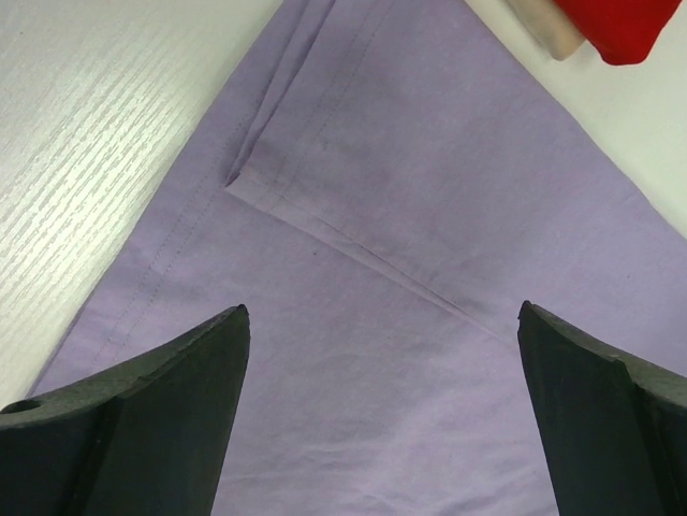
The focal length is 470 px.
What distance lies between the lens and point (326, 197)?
0.214 metres

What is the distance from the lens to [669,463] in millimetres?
65

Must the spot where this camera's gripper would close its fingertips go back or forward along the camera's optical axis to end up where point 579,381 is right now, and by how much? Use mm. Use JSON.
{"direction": "back", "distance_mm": 52}

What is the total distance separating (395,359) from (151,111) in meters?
0.163

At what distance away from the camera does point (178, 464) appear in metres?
0.101

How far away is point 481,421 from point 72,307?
0.737 feet

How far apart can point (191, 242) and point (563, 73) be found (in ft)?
0.644

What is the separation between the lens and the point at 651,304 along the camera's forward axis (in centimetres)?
28.6

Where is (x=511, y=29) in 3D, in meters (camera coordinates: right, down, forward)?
(0.079, -0.108, 0.212)

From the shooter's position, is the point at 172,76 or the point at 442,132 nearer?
the point at 172,76

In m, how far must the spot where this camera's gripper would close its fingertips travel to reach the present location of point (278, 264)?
0.083

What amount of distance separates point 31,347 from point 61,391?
0.139m

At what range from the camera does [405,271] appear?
0.771 ft

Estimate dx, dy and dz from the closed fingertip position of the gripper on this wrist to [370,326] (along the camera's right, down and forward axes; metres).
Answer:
(0.001, 0.016, 0.091)

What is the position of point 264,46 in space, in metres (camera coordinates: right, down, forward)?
(-0.031, -0.085, 0.190)

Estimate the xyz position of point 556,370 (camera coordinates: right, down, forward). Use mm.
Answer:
(53, 28, 110)

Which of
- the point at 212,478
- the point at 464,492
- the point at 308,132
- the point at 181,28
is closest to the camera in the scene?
the point at 212,478

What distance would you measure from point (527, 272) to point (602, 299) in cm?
6.3

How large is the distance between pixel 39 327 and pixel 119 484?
0.492 feet

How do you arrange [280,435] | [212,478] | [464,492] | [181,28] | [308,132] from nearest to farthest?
[212,478] → [181,28] → [308,132] → [280,435] → [464,492]

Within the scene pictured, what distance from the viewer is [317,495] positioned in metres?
0.262

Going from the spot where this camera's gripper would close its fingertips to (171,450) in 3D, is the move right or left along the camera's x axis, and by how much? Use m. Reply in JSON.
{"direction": "left", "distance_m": 0.048}

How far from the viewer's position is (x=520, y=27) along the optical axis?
0.212 metres

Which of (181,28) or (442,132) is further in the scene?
(442,132)

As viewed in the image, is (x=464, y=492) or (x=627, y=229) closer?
(x=627, y=229)

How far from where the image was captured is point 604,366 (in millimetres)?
87

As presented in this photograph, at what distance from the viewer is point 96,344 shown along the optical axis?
0.209m
